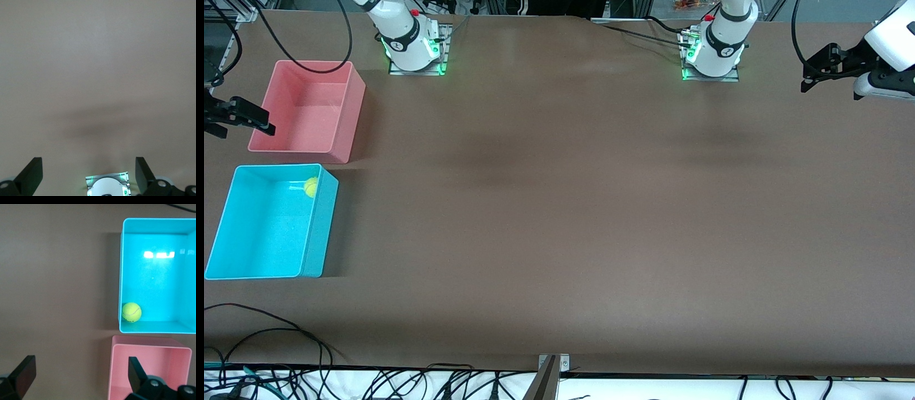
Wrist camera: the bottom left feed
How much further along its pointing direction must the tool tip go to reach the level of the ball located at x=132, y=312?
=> Estimated 34.3 centimetres.
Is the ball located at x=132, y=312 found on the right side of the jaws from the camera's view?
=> yes
